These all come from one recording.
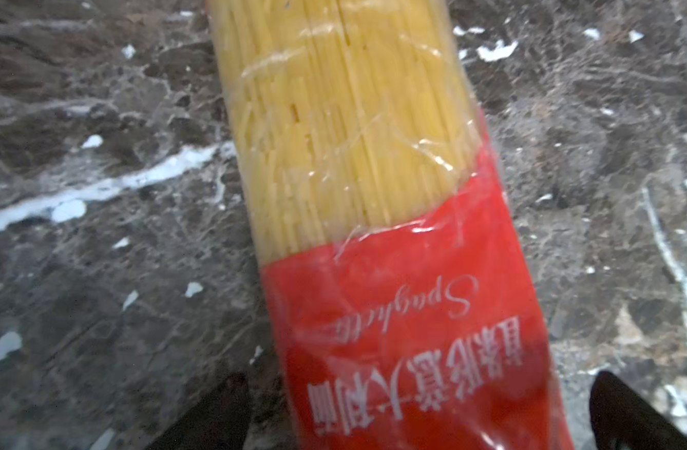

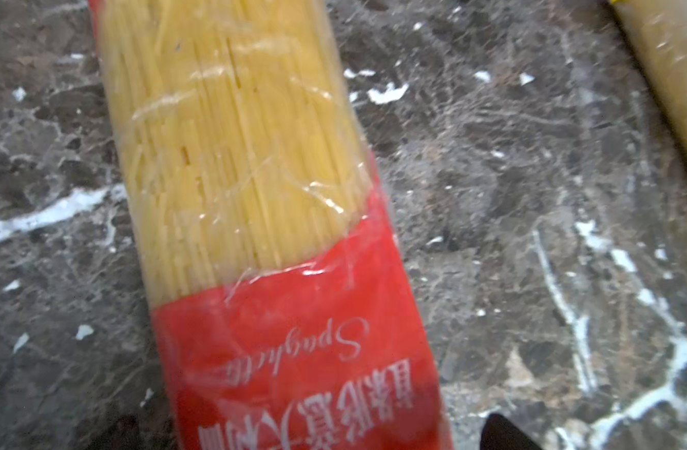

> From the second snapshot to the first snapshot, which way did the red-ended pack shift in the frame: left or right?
right
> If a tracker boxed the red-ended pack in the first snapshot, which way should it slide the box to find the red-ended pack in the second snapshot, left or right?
left
